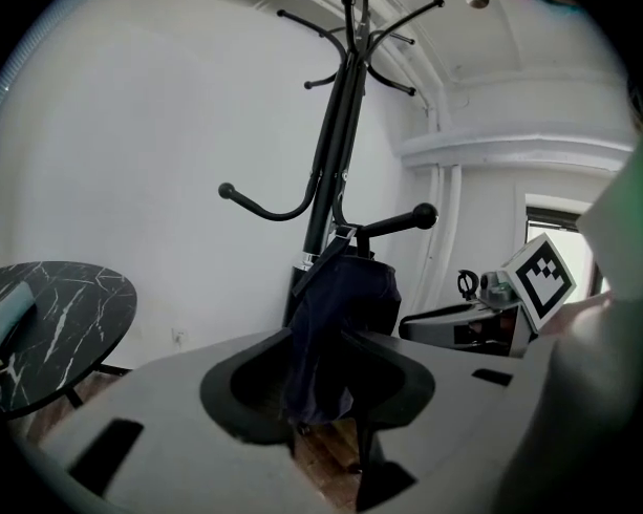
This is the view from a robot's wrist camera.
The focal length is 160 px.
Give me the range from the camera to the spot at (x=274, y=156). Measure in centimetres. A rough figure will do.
Looks like 71 centimetres.
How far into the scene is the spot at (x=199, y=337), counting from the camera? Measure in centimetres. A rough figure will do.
That's 66 centimetres.
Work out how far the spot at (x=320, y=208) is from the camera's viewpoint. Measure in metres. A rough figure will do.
The depth is 0.20 metres.
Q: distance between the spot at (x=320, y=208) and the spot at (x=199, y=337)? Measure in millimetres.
The distance is about 923 millimetres.
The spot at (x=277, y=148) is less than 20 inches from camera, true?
No.
